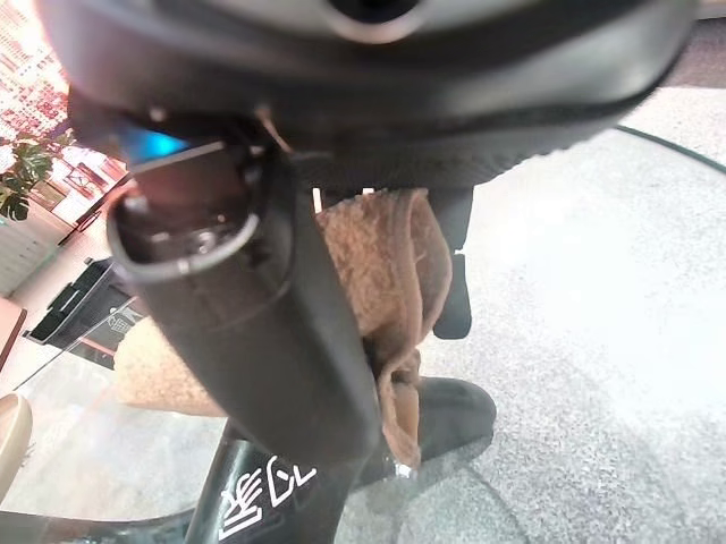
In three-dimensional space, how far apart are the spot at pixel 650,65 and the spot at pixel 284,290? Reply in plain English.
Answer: I get 6.7 cm.
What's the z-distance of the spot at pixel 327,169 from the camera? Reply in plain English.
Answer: It's roughly 6.5 cm from the lens.
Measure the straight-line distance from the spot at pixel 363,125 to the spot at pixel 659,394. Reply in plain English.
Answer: About 50.9 cm.
